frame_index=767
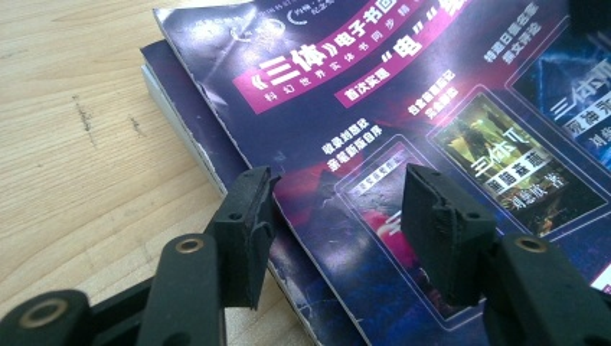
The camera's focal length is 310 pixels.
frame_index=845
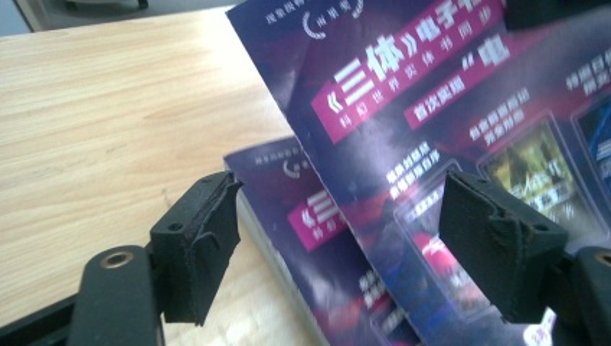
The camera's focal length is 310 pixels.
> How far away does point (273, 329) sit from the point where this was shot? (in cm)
16.2 centimetres
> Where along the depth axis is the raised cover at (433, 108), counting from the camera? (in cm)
15.6 centimetres
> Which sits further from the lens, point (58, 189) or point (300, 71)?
Point (58, 189)
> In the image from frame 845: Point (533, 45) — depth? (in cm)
15.4 centimetres
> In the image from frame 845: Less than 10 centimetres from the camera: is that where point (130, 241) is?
No
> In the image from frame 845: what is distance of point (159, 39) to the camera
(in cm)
33.9 centimetres
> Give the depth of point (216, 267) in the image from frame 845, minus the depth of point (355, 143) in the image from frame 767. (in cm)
-3.2 centimetres
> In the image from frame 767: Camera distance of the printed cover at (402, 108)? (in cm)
13.4 centimetres
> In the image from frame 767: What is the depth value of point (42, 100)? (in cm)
16.7 centimetres
